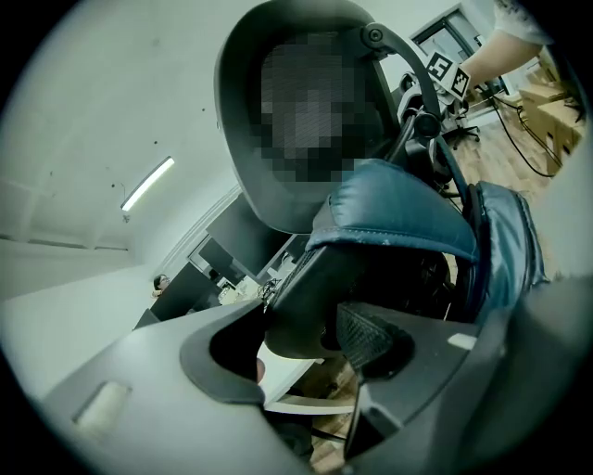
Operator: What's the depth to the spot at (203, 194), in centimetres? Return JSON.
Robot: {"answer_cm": 277}
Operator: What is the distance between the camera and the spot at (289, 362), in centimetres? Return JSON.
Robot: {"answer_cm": 30}
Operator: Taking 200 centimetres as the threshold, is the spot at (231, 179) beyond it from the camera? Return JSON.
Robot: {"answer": true}
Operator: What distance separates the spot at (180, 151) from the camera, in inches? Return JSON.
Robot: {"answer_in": 78}
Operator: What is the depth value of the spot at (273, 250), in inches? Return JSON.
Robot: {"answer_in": 24}
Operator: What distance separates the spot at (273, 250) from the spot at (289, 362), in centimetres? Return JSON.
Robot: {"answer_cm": 43}
